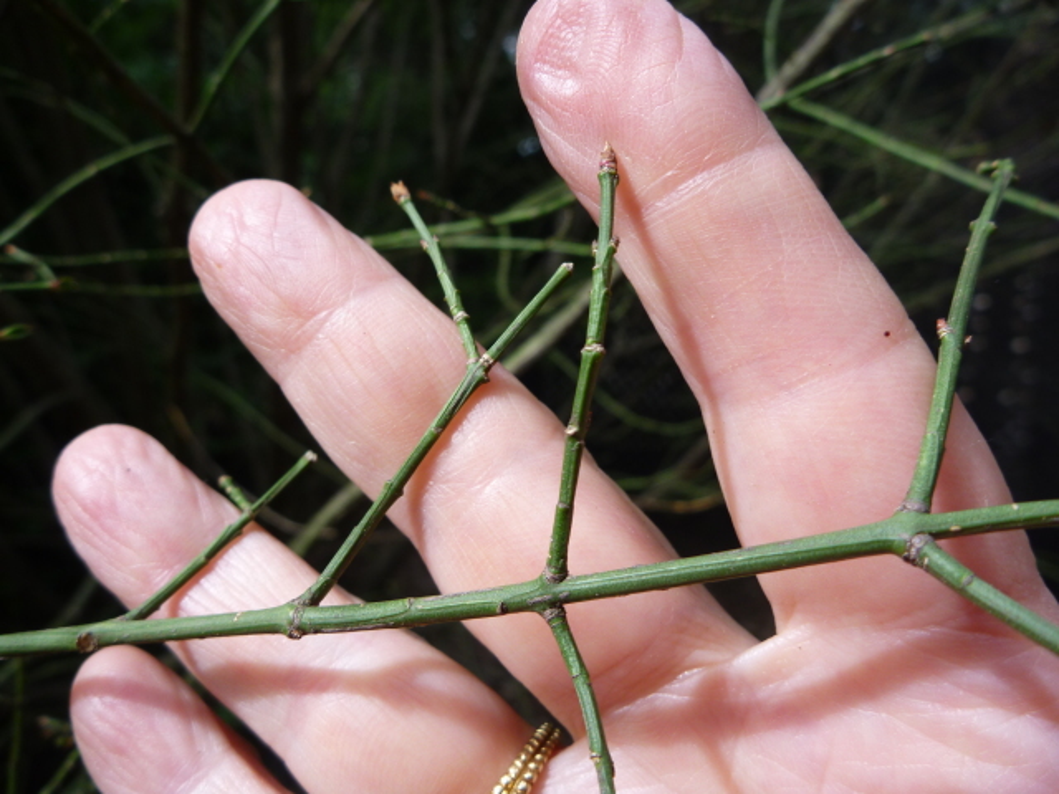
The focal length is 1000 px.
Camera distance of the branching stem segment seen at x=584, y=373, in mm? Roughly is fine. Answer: 109
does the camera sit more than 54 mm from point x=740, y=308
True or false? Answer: true
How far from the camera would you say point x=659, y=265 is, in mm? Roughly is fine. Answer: 131
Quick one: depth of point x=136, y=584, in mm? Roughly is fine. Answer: 149
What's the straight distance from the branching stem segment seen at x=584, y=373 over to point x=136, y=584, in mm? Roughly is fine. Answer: 81
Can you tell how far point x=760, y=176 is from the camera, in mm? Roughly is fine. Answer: 127
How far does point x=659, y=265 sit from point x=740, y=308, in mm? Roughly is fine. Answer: 12
